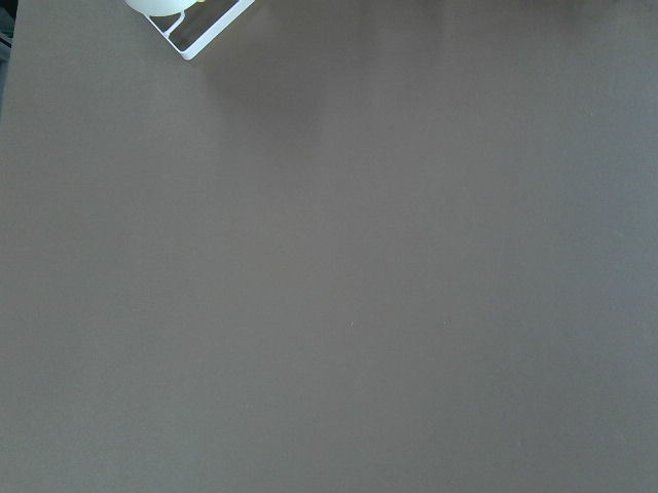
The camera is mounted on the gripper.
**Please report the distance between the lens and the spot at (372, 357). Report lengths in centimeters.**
About 39.9 centimeters.

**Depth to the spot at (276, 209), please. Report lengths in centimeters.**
About 41.2 centimeters.

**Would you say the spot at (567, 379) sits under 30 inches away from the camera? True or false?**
True.

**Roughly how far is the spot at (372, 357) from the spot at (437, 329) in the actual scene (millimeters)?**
About 59 millimeters.

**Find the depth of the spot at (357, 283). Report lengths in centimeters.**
About 40.4 centimeters.

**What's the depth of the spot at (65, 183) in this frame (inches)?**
About 16.8 inches.

